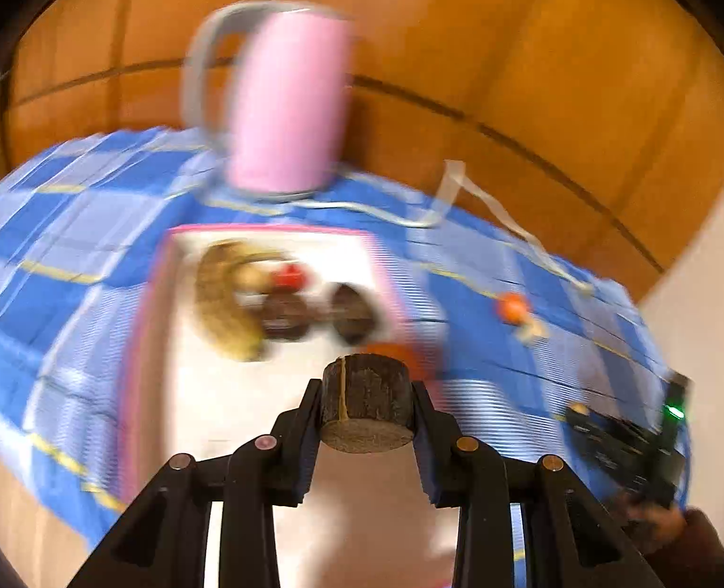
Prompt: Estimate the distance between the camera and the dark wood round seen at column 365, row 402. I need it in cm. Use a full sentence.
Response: The dark wood round seen at column 365, row 402 has a depth from the camera of 8.8 cm.

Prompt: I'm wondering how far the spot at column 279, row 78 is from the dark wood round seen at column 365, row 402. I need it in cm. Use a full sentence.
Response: In the real scene, the dark wood round seen at column 365, row 402 and the spot at column 279, row 78 are separated by 29.4 cm, point to point.

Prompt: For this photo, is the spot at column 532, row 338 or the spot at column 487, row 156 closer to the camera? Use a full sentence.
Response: Between the spot at column 532, row 338 and the spot at column 487, row 156, the one that comes first in depth is the spot at column 532, row 338.

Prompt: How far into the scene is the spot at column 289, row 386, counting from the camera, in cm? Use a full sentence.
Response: The image puts the spot at column 289, row 386 at a depth of 18.2 cm.

